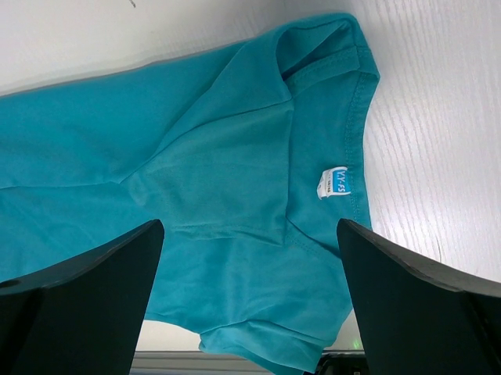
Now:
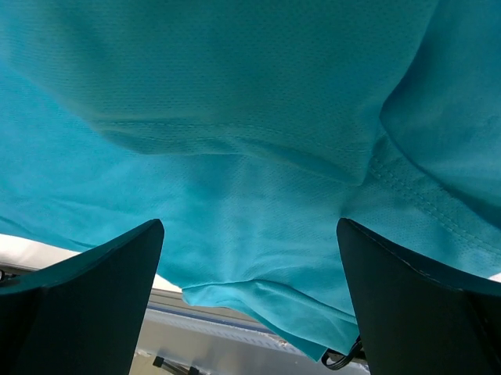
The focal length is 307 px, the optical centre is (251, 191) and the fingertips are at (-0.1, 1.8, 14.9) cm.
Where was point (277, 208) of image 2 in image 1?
[254, 265]
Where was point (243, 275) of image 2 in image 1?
[240, 316]
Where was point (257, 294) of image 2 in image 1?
[250, 331]
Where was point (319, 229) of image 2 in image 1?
[278, 276]
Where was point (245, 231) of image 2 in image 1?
[239, 282]
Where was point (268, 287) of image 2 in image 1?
[257, 324]
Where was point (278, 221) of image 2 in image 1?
[256, 274]
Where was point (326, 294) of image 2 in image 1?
[290, 322]
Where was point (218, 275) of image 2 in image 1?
[224, 318]
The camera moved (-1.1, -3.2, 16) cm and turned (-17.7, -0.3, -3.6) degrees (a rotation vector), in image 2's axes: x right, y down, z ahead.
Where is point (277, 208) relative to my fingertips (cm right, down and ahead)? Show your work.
Match in image 1: (254, 265)
Lens distortion: small
Corrected for the turn = (254, 265) rotated by (17.7, 0.3, 3.6) degrees = (254, 169)
Parallax in y = 169 - 208 = -39 px
Pixels from centre = 169 - 191 = -22 px
Depth = (focal length · move down - pixels from centre · move ahead) / parallax = (307 · (-3.2) - (-22) · 16) / (-39) = (-982.4 - (-352)) / (-39) = -630.4 / (-39) = 16.2 cm
Right of the camera = (x - centre x) · depth / focal length = (277 - 251) · 16.2 / 307 = 1.4 cm
Down from the camera = (y - centre y) · depth / focal length = (208 - 191) · 16.2 / 307 = 0.9 cm
From the fingertips = (right, down, depth) - fingertips = (1.4, 0.9, 16.2) - (-0.1, 1.8, 14.9) = (1.5, -0.9, 1.3) cm
Between the fingers? maybe
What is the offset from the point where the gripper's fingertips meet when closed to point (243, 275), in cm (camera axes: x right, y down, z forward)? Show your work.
Match in image 1: (240, 316)
Lens distortion: small
Corrected for the turn = (240, 316) rotated by (17.7, 0.3, 3.6) degrees = (238, 214)
Parallax in y = 214 - 275 = -61 px
Pixels from centre = 214 - 191 = 23 px
Depth = (focal length · move down - pixels from centre · move ahead) / parallax = (307 · (-3.2) - 23 · 16) / (-61) = (-982.4 - 368) / (-61) = -1350.4 / (-61) = 22.1 cm
Right of the camera = (x - centre x) · depth / focal length = (243 - 251) · 22.1 / 307 = -0.6 cm
Down from the camera = (y - centre y) · depth / focal length = (275 - 191) · 22.1 / 307 = 6.0 cm
From the fingertips = (right, down, depth) - fingertips = (-0.6, 6.0, 22.1) - (-0.1, 1.8, 14.9) = (-0.5, 4.2, 7.2) cm
Between the fingers? no
